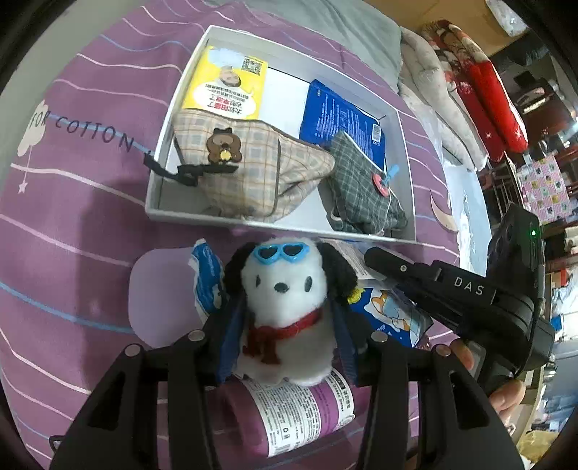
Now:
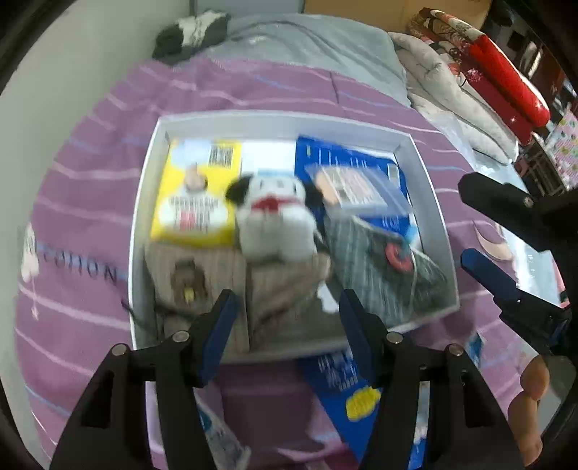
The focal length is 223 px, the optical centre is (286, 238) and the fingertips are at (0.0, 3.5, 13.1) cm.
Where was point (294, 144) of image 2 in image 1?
[308, 84]
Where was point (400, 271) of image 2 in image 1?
[381, 194]
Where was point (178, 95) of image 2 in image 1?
[219, 22]
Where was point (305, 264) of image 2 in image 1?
[320, 156]
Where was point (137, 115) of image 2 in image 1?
[180, 28]
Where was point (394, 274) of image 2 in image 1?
[375, 195]
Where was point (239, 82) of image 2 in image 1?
[265, 31]
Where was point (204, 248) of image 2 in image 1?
[240, 121]
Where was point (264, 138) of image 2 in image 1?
[285, 71]
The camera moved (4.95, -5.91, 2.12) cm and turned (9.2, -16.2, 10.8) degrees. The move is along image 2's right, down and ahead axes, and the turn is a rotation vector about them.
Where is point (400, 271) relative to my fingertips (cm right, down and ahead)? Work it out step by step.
Match in image 1: (381, 194)
Lens distortion: too large to triangulate
Depth ≈ 14.6 cm
Right of the camera ≈ 8.3 cm
Down from the camera ≈ 2.4 cm
Offset = (right, down, depth) - fingertips = (8.3, 2.4, 14.6) - (0.0, 3.5, 13.1) = (8.3, -1.1, 1.5) cm
Between the fingers? no
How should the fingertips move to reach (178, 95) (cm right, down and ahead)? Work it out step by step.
Match in image 1: (219, 22)
Lens distortion: too large to triangulate
Depth ≈ 18.7 cm
Right of the camera ≈ -11.8 cm
Down from the camera ≈ -15.7 cm
Offset = (right, down, depth) - fingertips = (-11.8, -15.7, 18.7) - (0.0, 3.5, 13.1) = (-11.8, -19.2, 5.6) cm
Between the fingers? no
